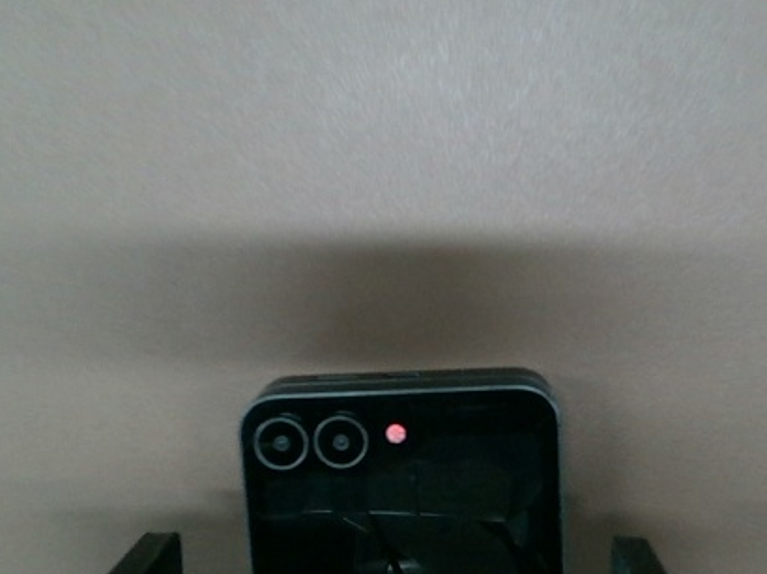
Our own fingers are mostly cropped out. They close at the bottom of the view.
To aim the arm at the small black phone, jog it 3 mm to the right and 10 mm up.
